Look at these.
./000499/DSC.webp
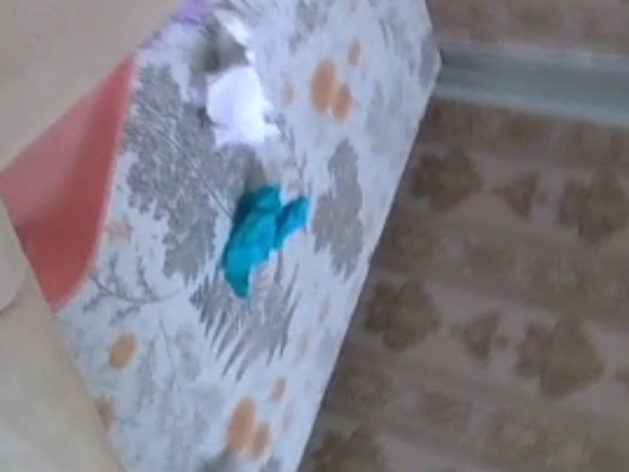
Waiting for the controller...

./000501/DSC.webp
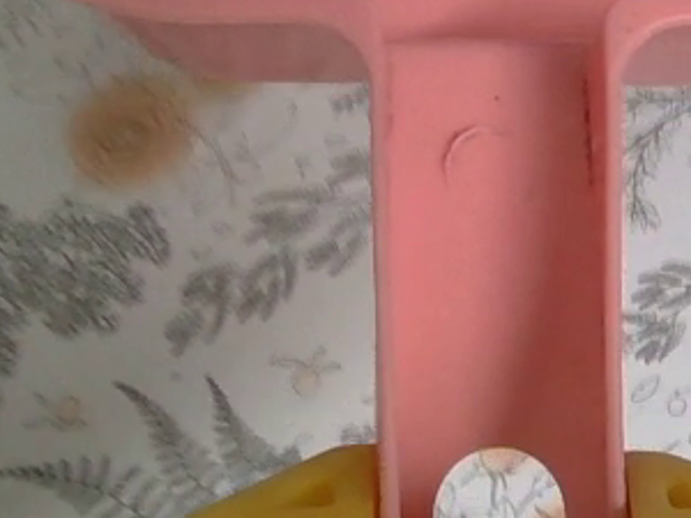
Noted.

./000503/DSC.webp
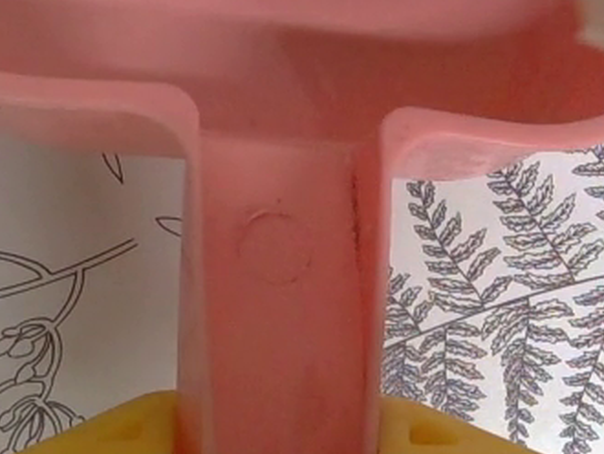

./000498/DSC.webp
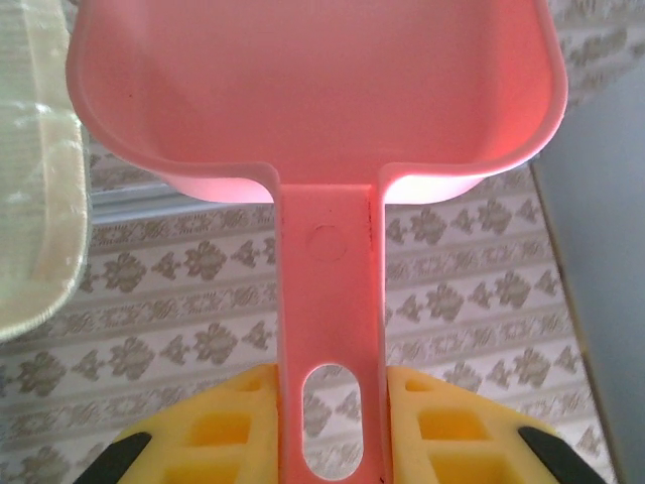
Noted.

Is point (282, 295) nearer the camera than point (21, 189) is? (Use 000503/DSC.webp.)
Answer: Yes.
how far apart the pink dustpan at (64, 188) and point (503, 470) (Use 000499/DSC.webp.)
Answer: 50cm.
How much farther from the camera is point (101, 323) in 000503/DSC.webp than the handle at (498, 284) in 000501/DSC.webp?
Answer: 5cm.
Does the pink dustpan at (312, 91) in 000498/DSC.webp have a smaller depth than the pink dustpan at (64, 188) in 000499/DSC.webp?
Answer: Yes.
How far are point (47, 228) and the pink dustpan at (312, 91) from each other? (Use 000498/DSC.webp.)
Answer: 17cm.
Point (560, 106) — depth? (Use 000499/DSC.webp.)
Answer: 89cm.
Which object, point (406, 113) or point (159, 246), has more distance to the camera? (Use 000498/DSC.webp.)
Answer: Point (159, 246).
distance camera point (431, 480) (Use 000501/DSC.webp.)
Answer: 9cm.
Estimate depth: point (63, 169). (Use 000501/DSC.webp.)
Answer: 32cm.
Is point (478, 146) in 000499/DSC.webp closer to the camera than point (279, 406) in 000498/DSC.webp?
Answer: No.
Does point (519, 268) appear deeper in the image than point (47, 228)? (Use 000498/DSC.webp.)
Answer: Yes.
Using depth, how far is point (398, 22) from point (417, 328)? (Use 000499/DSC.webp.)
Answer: 27cm.
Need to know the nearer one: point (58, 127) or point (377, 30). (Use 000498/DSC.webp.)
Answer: Point (377, 30).
